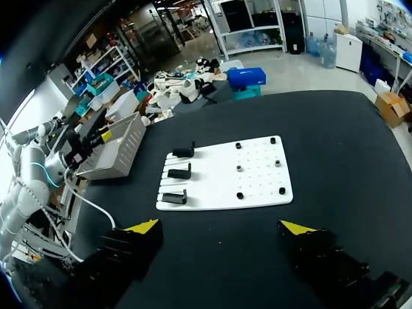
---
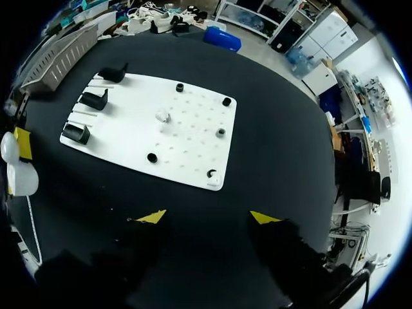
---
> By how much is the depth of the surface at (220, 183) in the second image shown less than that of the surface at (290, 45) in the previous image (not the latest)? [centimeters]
187.2
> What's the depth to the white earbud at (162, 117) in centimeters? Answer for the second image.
17.1
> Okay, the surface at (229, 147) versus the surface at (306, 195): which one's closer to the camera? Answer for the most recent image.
surface at (229, 147)
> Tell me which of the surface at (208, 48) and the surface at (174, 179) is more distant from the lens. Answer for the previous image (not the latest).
surface at (208, 48)
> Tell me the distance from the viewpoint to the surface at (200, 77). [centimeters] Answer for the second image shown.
22.4
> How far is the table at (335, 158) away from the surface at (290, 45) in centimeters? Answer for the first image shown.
302.7
